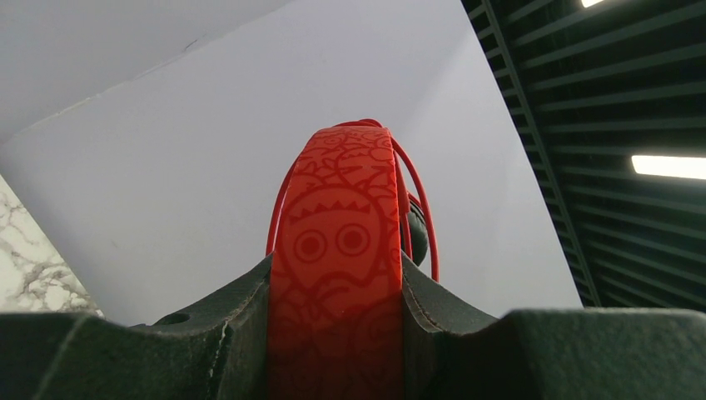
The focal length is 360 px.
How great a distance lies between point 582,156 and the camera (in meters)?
2.248

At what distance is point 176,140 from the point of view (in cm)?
71.0

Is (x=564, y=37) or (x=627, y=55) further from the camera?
(x=564, y=37)

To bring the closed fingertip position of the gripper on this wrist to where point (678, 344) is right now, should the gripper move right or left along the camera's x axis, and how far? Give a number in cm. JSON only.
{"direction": "right", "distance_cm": 3.7}

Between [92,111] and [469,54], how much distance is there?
754mm

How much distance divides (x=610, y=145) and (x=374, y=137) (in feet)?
7.866

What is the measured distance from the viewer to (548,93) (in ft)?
7.298

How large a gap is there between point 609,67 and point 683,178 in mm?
638

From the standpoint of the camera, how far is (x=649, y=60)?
1.574 meters

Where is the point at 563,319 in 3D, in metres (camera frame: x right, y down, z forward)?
(0.020, 0.011, 0.034)

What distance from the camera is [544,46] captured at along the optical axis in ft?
6.791

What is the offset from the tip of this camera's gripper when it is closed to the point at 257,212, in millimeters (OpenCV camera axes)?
(-199, -2, 603)

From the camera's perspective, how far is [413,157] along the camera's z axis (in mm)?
770

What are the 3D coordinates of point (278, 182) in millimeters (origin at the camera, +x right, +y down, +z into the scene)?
(-161, -45, 747)

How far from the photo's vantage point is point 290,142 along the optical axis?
73.8 cm

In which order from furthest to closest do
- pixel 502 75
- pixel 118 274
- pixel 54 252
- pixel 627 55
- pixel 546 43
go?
pixel 502 75 → pixel 546 43 → pixel 627 55 → pixel 118 274 → pixel 54 252

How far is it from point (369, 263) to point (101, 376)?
0.222 feet

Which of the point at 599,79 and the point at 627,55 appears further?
the point at 599,79

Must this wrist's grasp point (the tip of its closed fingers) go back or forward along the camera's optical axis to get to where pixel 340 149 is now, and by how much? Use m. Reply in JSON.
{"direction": "back", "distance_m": 0.029}

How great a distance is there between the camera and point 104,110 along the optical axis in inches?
26.90

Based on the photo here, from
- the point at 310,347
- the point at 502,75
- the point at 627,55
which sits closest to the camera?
the point at 310,347

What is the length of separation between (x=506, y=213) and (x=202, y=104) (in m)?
0.687

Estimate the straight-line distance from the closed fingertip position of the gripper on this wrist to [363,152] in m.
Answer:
0.048

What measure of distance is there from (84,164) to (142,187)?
11.3cm

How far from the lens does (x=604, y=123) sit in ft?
6.395

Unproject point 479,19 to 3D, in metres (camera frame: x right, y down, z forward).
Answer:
(0.835, -1.245, 2.416)

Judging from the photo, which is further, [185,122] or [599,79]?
[599,79]
